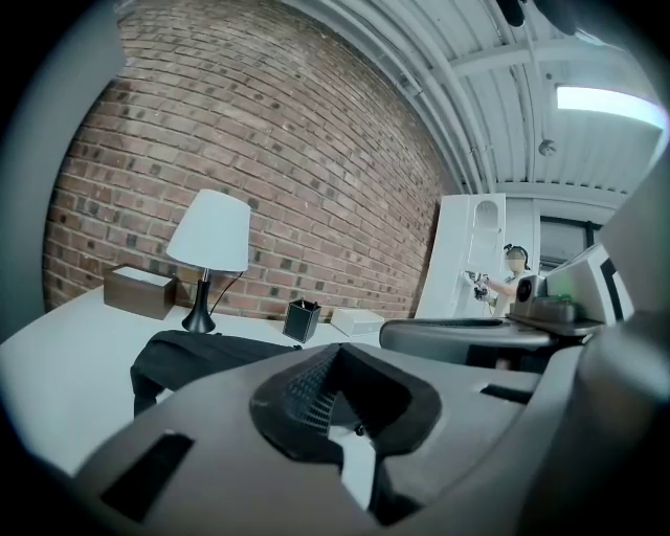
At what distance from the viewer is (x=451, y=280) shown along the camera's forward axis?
1070 mm

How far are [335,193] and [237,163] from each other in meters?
0.41

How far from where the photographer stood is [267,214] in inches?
20.80

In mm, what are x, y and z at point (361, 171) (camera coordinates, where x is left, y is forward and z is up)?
(-133, 737, 489)

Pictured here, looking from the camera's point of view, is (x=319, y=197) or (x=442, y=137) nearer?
(x=319, y=197)

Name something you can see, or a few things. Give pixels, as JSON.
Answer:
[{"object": "person", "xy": [512, 277]}, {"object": "backpack", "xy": [199, 356]}]

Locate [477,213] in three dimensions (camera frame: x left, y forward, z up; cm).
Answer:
(-119.5, 103.0, 44.8)

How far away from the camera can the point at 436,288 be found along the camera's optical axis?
113.9 cm

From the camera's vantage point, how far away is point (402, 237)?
40.32 inches

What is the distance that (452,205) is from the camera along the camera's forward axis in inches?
45.07

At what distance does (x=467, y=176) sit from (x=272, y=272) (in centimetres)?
234.7

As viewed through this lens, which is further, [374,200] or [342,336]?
[374,200]

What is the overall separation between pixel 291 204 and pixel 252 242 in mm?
204

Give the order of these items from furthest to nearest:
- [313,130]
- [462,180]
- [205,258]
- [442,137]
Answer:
[462,180] → [442,137] → [313,130] → [205,258]

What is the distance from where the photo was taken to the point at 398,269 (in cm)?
105.4

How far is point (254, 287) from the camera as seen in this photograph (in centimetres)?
54.5

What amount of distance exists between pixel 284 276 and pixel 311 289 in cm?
14.0

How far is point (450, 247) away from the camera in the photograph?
1.11 m
